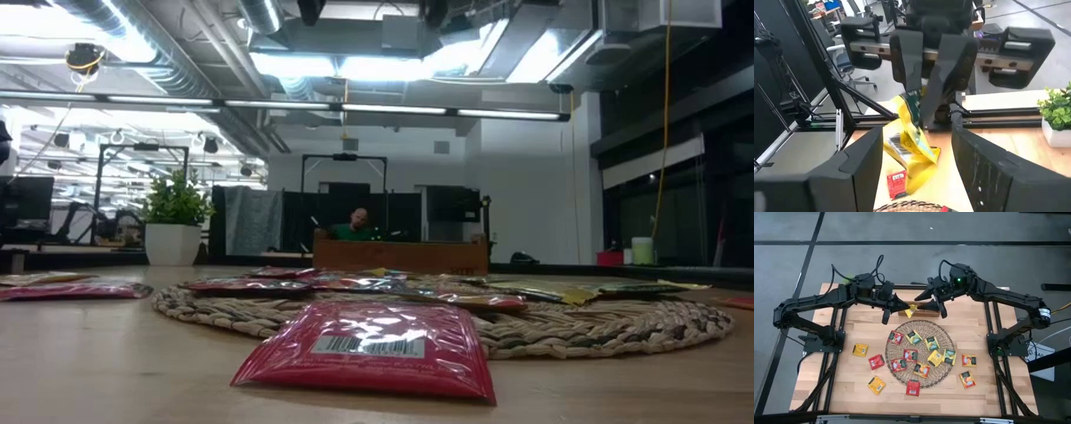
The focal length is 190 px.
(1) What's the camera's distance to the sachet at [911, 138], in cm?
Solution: 11.6 centimetres.
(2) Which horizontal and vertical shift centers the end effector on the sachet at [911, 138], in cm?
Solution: Left 0.1 centimetres, down 0.4 centimetres.
